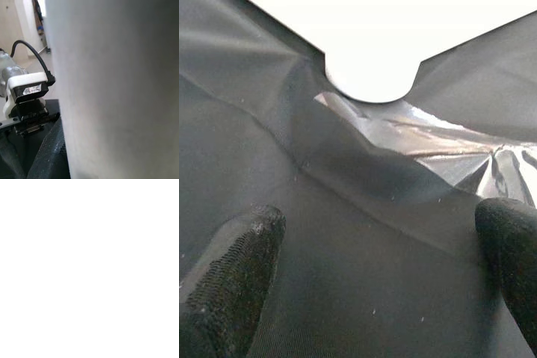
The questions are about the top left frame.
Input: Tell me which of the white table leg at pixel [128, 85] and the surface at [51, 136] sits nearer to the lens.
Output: The white table leg at pixel [128, 85]
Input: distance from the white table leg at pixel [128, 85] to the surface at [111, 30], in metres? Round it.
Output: 0.02 metres
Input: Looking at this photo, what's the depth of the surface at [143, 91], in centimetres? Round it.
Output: 5 centimetres
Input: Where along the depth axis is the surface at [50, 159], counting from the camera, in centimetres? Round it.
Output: 6 centimetres
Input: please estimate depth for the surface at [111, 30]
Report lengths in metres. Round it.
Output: 0.04 metres
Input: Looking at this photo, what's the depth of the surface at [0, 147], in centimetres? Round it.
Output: 22 centimetres
